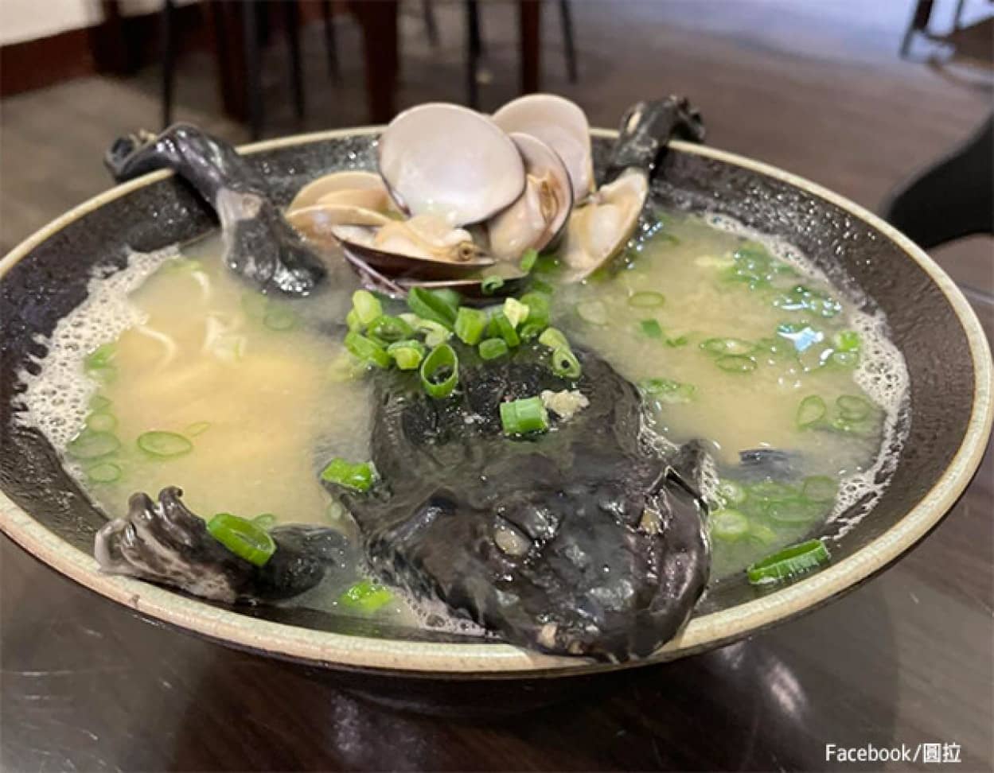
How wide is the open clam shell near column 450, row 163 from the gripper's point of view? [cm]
4.2

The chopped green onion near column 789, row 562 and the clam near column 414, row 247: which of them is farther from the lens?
clam

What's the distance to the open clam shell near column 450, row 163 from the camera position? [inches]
15.2

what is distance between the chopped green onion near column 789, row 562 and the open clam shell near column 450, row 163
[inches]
6.4

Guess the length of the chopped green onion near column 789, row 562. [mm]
16

